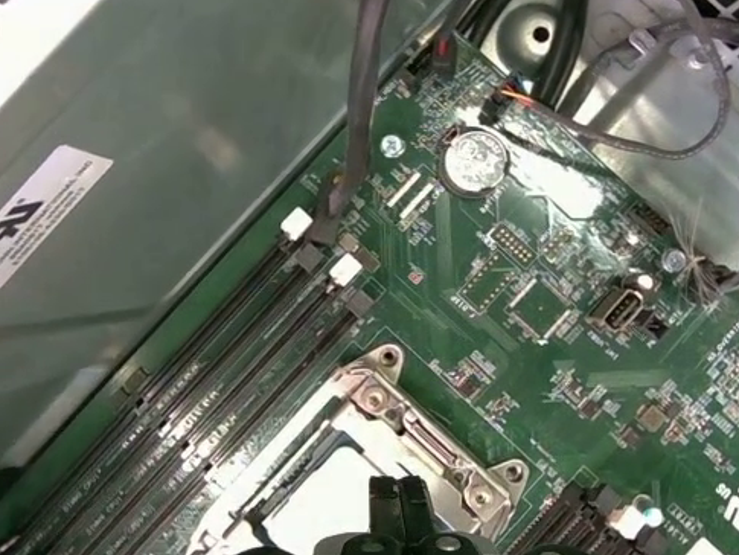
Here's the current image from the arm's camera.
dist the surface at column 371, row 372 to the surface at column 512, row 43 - 5.0 inches
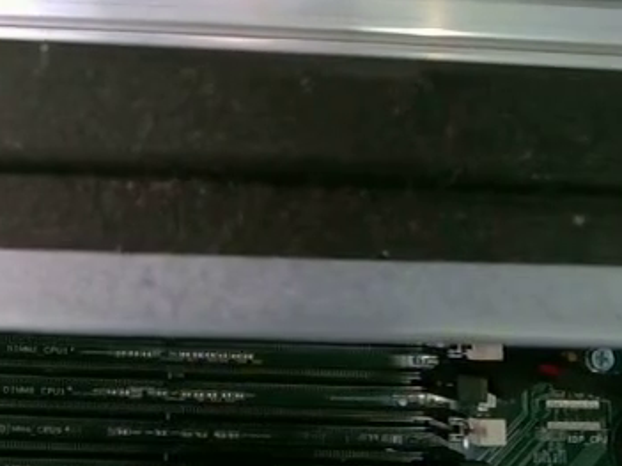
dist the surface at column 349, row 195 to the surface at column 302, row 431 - 6.0 inches
